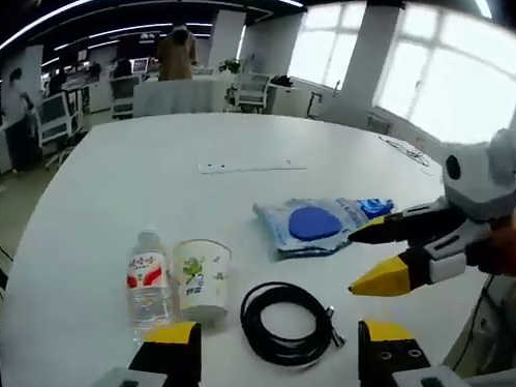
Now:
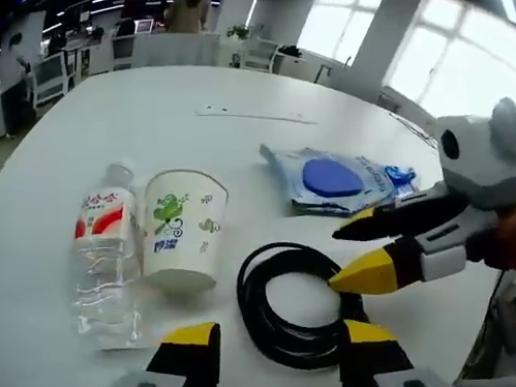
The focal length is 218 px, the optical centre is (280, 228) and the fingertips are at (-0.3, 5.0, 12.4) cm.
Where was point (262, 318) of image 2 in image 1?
[259, 334]
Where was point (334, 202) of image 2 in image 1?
[313, 245]
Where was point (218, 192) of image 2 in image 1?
[224, 253]
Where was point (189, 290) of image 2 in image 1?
[210, 317]
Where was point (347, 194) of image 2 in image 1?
[327, 235]
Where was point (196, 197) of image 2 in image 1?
[210, 258]
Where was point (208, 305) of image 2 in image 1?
[222, 327]
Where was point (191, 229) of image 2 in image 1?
[209, 279]
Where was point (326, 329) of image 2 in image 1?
[305, 339]
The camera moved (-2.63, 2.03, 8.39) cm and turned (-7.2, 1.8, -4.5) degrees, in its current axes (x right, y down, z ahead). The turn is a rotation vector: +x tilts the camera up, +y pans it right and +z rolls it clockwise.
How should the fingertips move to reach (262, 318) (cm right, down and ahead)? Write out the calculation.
Match in image 1: (259, 334)
Lens distortion: too large to triangulate
Depth ~ 15.4 cm
Right of the camera ~ -1.3 cm
Down from the camera ~ 6.7 cm
Offset = (right, down, depth) - fingertips = (-1.3, 6.7, 15.4) - (-0.3, 5.0, 12.4) = (-1.0, 1.7, 3.0) cm
Between the fingers? no
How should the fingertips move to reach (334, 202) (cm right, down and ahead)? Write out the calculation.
Match in image 1: (313, 245)
Lens distortion: small
Without the rotation = (313, 245) rotated by (7.2, -1.8, 4.5) degrees = (306, 220)
Shift in x = 306 - 334 = -28 px
Pixels from centre = 306 - 280 = 26 px
Depth = (focal length * move right - pixels from centre * move ahead) / shift = (218 * (-2.63) - 26 * 8.39) / (-28) = (-573.34 - 218.14) / (-28) = -791.48 / (-28) = 28.3 cm
Right of the camera ~ 7.2 cm
Down from the camera ~ -3.5 cm
Offset = (right, down, depth) - fingertips = (7.2, -3.5, 28.3) - (-0.3, 5.0, 12.4) = (7.5, -8.5, 15.9) cm
Between the fingers? no
